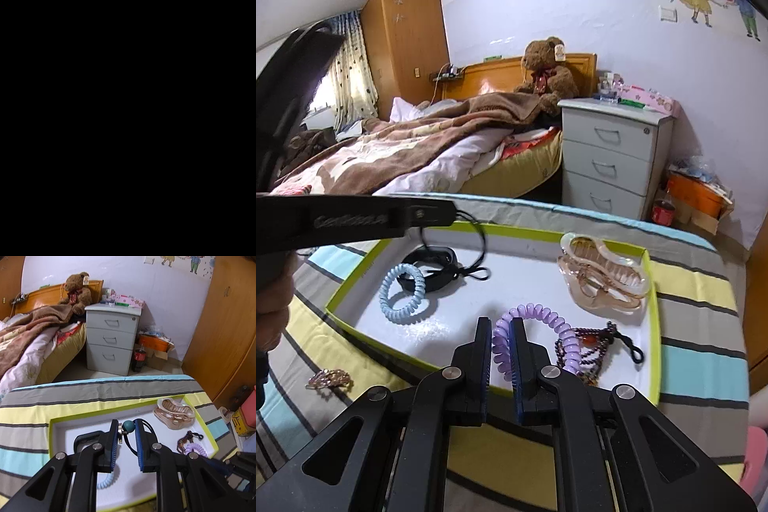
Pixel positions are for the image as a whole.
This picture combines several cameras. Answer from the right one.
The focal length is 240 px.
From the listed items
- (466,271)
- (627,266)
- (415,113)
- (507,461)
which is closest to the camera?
(507,461)

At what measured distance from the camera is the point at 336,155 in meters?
0.975

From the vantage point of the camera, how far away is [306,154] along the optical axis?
1475 mm

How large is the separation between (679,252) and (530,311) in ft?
0.753

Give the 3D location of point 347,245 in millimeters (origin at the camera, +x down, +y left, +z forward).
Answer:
(-17, 245, 303)

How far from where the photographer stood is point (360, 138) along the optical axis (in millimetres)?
1414

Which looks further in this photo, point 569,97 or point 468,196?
point 569,97

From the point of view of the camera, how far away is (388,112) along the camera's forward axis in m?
1.849

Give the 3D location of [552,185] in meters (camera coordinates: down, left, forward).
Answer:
(-0.335, -0.192, 1.102)

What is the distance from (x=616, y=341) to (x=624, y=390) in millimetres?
127

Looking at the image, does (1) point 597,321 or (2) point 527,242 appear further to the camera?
(2) point 527,242

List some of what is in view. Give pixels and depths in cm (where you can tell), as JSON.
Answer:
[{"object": "cloth", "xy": [696, 354], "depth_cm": 15.4}, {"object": "purple spiral hair tie", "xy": [539, 310]}, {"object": "small sparkly clip", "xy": [330, 380], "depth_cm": 15.0}, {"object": "light blue spiral tie", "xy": [403, 293]}, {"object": "black band", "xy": [428, 271]}, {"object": "beaded bracelet", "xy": [593, 350]}]

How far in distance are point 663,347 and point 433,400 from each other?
0.620ft

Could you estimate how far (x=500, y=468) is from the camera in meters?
0.111

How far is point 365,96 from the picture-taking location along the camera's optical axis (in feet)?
5.938

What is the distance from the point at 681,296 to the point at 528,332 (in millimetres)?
164

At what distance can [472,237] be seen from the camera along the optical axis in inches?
10.37

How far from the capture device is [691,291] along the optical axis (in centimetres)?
20.3
